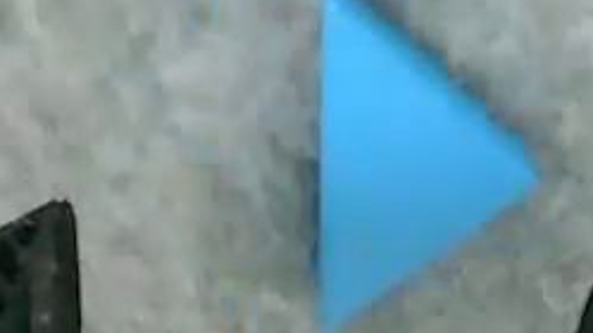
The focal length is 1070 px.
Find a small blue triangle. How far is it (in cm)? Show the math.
Location: (396, 151)
Opposite edges: (321, 153), (531, 155)
Size in pixels = sqrt((531 - 321)**2 + (155 - 153)**2) = 210 px
Actual size ~ 2.4 cm
Distance from the camera = focal length * actual size / size in pixels = 1070 * 2.4 / 210 = 12.2 cm
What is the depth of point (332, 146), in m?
0.126
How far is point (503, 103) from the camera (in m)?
0.129
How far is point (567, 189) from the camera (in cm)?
13.3
